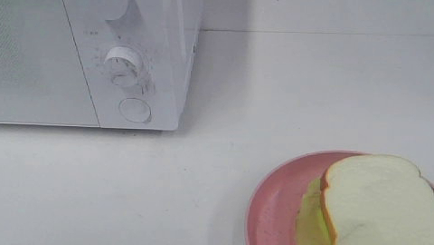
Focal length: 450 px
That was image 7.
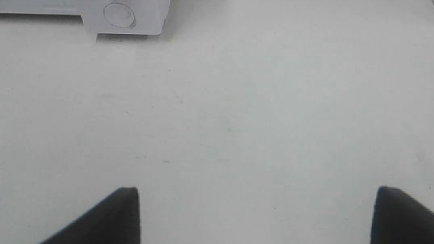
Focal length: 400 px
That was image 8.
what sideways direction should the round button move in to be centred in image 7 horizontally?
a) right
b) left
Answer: a) right
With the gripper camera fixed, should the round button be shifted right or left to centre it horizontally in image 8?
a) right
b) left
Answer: a) right
